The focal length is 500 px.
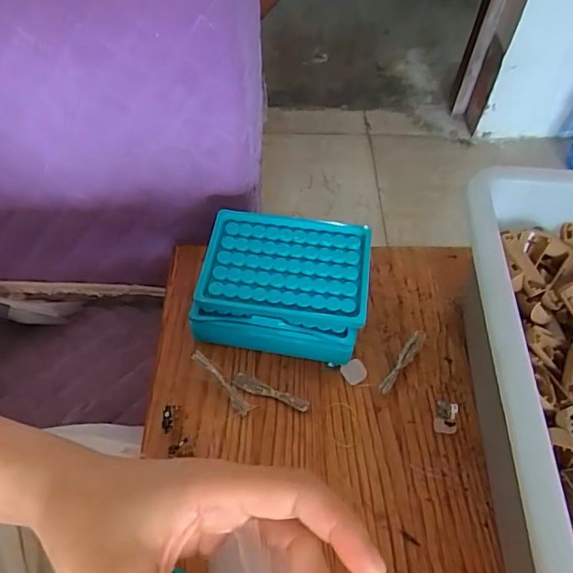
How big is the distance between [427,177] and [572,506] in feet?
4.065

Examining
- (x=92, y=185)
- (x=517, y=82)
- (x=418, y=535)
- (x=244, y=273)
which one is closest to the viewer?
(x=418, y=535)

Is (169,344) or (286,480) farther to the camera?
(169,344)

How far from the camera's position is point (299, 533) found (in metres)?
0.182

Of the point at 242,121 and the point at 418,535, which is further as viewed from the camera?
the point at 242,121

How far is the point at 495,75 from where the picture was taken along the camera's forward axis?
4.891 feet

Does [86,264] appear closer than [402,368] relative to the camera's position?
No

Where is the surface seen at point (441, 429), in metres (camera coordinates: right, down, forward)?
(0.121, 0.111, 0.387)

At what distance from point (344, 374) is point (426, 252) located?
163mm

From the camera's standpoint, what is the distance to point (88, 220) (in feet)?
1.561

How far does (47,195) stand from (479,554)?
0.457m

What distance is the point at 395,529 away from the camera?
34.6 centimetres

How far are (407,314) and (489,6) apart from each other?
1433 millimetres

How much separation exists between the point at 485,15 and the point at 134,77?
1.505 meters

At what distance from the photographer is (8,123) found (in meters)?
0.408

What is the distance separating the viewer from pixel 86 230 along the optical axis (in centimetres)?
48.4

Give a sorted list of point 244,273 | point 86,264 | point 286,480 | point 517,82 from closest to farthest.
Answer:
1. point 286,480
2. point 244,273
3. point 86,264
4. point 517,82

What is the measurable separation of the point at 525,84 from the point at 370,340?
1393mm

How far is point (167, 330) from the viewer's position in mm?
434

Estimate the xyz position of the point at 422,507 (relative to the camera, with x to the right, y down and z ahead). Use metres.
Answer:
(0.097, 0.158, 0.355)

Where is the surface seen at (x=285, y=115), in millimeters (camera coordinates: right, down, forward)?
(-3, -534, 1552)

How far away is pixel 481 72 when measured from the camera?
5.148ft

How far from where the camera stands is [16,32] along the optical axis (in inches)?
14.00
